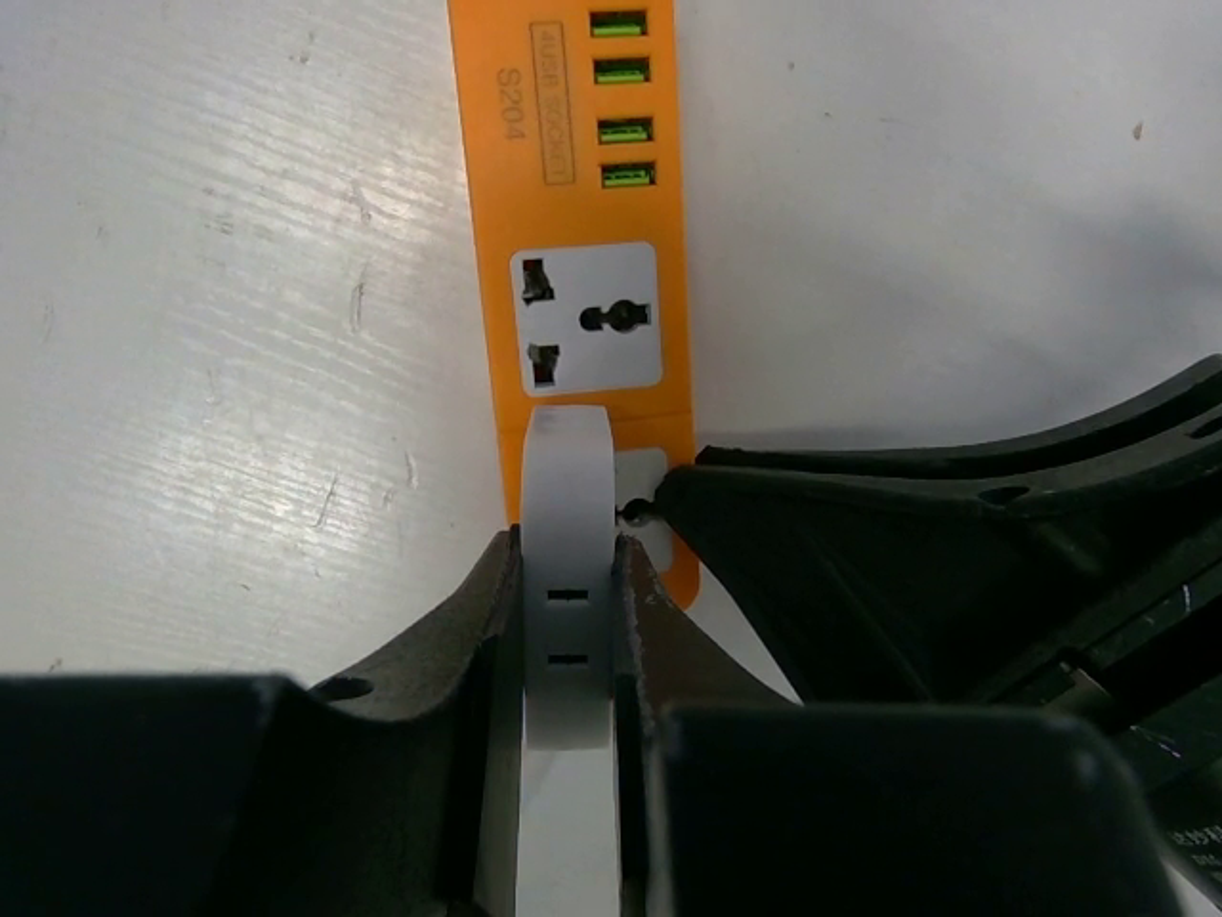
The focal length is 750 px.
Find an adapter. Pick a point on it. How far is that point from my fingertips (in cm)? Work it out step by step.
Where the fingertips would meet: pixel (578, 552), depth ≈ 14.9 cm
Adapter: pixel (566, 81), depth ≈ 16.1 cm
Forward = object depth − fingertip depth = 16.1 − 14.9 = 1.2 cm
Right of the fingertips ≈ -0.3 cm
Down from the fingertips ≈ -10.0 cm
Total distance = √(forward² + right² + down²) = √(1.2² + (-0.3)² + (-10.0)²) = 10.1 cm
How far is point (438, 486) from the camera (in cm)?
21.1
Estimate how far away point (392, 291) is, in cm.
19.6
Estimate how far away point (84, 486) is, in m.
0.197
